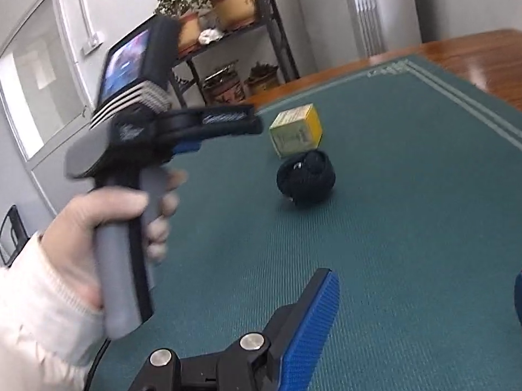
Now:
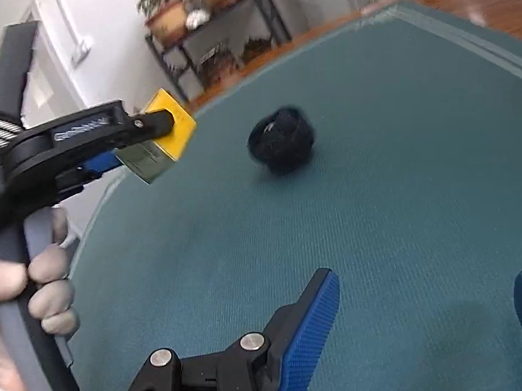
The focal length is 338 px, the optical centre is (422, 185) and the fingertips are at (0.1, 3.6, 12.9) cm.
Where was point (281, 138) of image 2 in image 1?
[309, 176]
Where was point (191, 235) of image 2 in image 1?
[209, 250]
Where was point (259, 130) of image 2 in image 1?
[289, 166]
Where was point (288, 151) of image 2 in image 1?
[313, 186]
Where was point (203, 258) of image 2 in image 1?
[222, 273]
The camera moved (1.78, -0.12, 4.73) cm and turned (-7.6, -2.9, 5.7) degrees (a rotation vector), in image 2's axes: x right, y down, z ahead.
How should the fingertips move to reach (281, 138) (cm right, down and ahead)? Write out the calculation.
In image 1: (309, 176)
Lens distortion: too large to triangulate
Depth by eye ≈ 24.1 cm
Right of the camera ≈ -10.9 cm
Down from the camera ≈ -3.5 cm
From the fingertips = (right, down, depth) - fingertips = (-10.9, -3.5, 24.1) - (0.1, 3.6, 12.9) = (-11.0, -7.1, 11.2) cm
Would the fingertips close on that exact spot? no
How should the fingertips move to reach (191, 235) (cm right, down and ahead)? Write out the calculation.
In image 1: (209, 250)
Lens distortion: too large to triangulate
Depth by eye ≈ 25.8 cm
Right of the camera ≈ -21.6 cm
Down from the camera ≈ 4.7 cm
From the fingertips = (right, down, depth) - fingertips = (-21.6, 4.7, 25.8) - (0.1, 3.6, 12.9) = (-21.7, 1.1, 12.9) cm
Would the fingertips close on that exact spot? no
